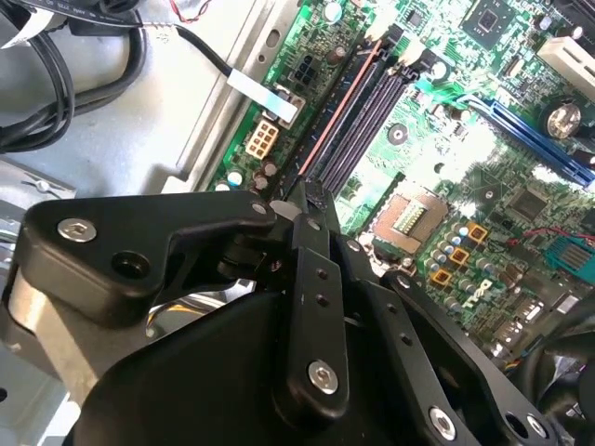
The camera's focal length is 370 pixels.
What's the range from the camera to the ram at (342, 107)?
I'd say 16.8 centimeters.
What's the range from the camera to the spot at (592, 122)?
I'd say 22.0 centimeters.
What's the range from the camera to the spot at (223, 272)?
I'd say 10.6 centimeters.
What's the range from the camera to the spot at (405, 54)?
I'd say 17.8 centimeters.
What's the range from the camera to the spot at (353, 195)?
I'd say 22.3 centimeters.
What's the range from the camera to the spot at (485, 146)?
I'd say 21.9 centimeters.
Which lies at a shorter distance from the camera: the spot at (424, 421) or the spot at (472, 115)?
The spot at (424, 421) is in front.
How far does the spot at (405, 54) sit from the spot at (592, 122)?
13.4 centimeters or so.
